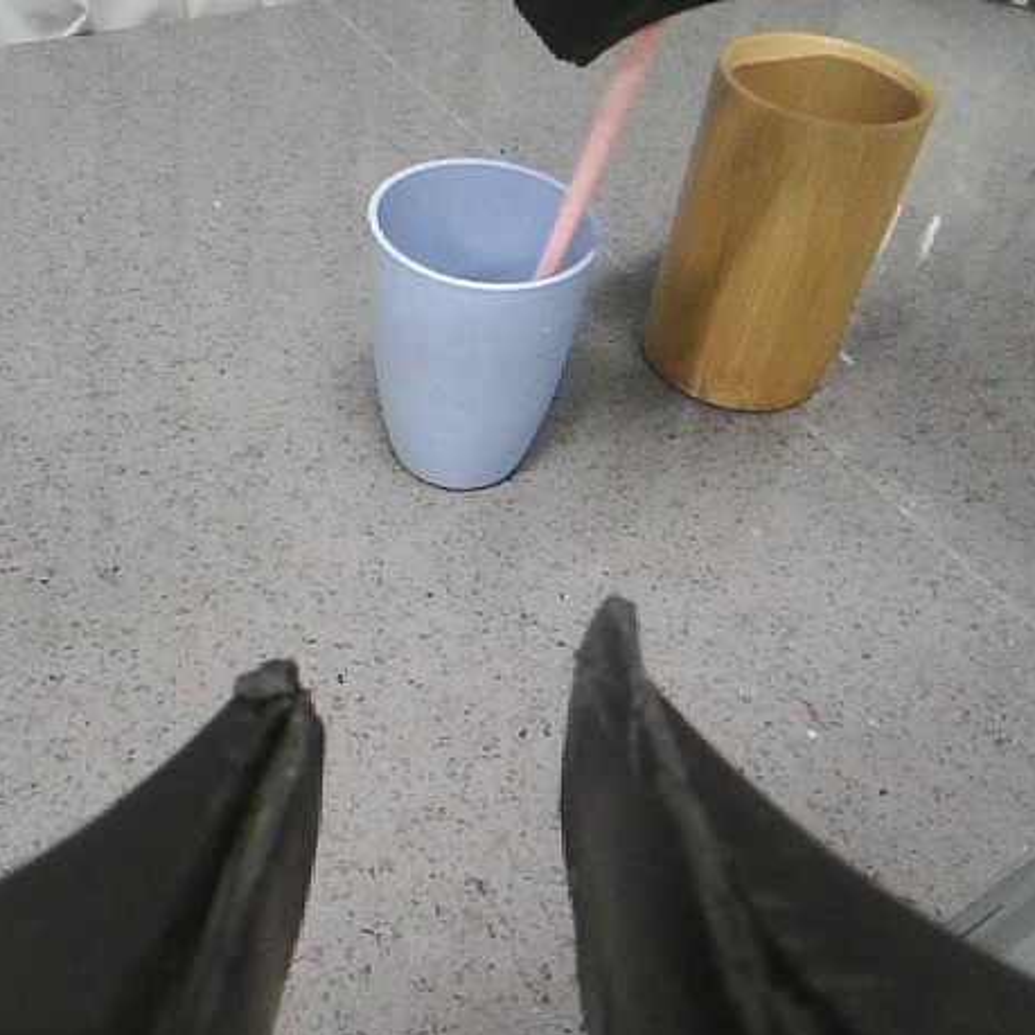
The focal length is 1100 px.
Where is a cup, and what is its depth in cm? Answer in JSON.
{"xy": [472, 337], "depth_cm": 35.8}
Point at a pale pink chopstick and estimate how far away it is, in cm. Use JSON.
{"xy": [607, 129], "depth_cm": 33.6}
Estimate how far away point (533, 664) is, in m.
0.376
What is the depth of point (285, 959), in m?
0.110
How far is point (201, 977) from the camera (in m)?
0.077
